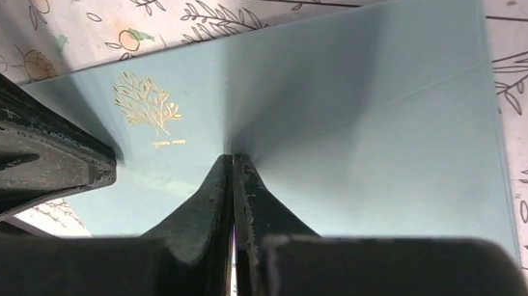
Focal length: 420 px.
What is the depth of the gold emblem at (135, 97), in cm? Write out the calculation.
True span ~ 2.4 cm
Opposite edges: (115, 82), (166, 121)
Apparent span = sqrt((166 - 115)**2 + (121 - 82)**2) = 64 px
Depth = focal length * true span / apparent span = 420 * 2.4 / 64 = 15.8 cm
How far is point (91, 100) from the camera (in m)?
0.171
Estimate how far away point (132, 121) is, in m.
0.166
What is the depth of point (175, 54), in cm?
13.5
